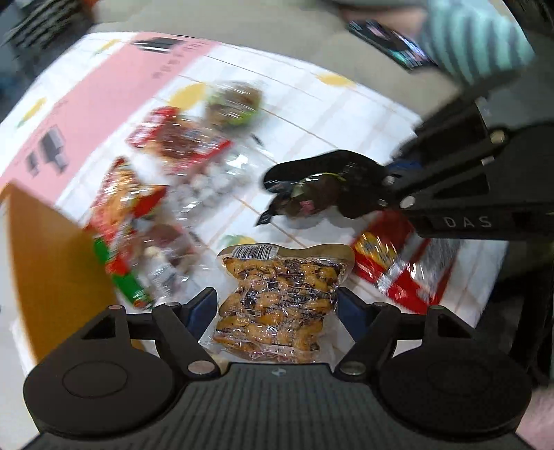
camera to the surface at (114, 47) distance pls
(Unit: centimetres) Answer in a sentence.
Answer: That's 39.8 cm.
camera to the phone near (391, 42) distance pls
(Unit: centimetres) Answer in a sentence.
Answer: That's 28.9 cm.
camera to the surface at (77, 116) distance pls
(Unit: centimetres) Answer in a sentence.
Answer: That's 30.6 cm.
camera to the surface at (297, 443) distance pls
(Unit: centimetres) Answer in a sentence.
Answer: That's 3.6 cm.
